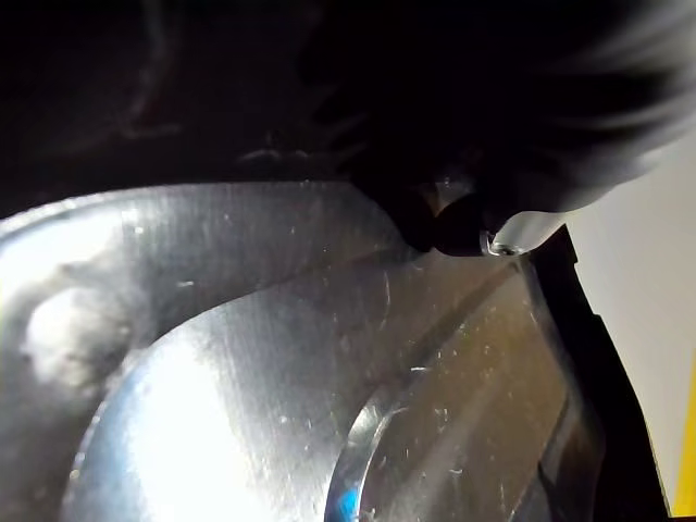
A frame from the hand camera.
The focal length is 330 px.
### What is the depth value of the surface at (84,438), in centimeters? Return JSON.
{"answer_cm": 6}

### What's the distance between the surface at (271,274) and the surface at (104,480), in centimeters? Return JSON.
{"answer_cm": 6}

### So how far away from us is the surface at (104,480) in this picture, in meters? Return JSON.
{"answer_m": 0.07}

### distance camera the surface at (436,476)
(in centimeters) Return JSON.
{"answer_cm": 12}

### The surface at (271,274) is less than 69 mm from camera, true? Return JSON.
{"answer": false}

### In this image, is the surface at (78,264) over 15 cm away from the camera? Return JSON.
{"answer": false}

